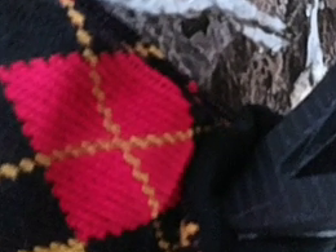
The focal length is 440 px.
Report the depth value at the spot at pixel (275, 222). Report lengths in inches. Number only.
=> 3.3
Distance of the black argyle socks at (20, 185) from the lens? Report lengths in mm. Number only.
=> 70
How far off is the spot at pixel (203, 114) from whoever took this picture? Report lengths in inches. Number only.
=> 3.7
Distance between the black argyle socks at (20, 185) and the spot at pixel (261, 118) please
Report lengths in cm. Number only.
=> 5.7
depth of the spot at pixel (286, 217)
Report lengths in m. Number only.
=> 0.082
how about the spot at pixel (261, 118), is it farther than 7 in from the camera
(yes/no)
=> No.
